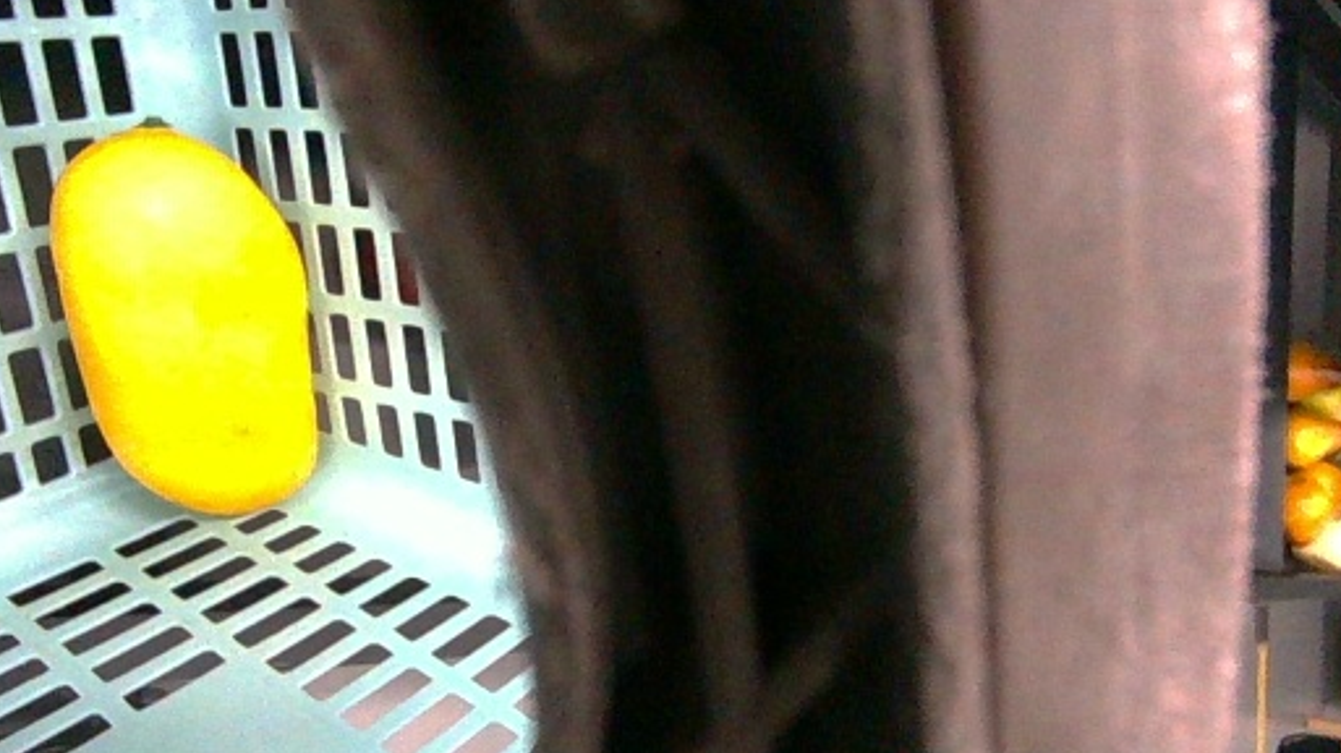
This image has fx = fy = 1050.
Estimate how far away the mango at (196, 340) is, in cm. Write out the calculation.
Real size ≈ 10.8 cm
Edges: (143, 127), (239, 512)
Size in pixels = √((239 − 143)² + (512 − 127)²) = 397 px
Distance from the camera = focal length × real size ÷ size in pixels = 1050 × 10.8 ÷ 397 = 28.6 cm
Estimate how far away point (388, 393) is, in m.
0.309
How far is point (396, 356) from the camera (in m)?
0.303
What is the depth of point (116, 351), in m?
0.267
